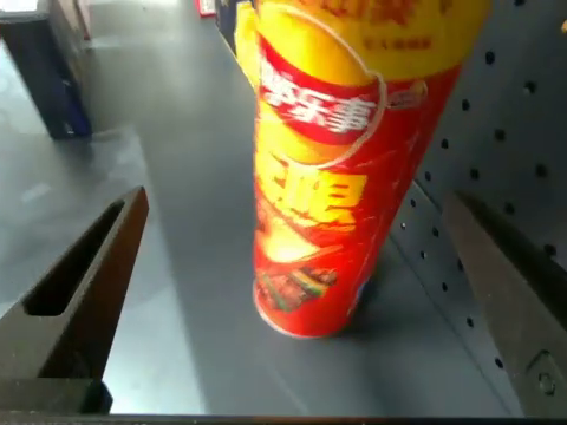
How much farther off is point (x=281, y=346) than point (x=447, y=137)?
3.6 cm
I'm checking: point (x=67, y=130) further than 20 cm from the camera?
yes
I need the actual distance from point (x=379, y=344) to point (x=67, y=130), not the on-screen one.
30.6 cm
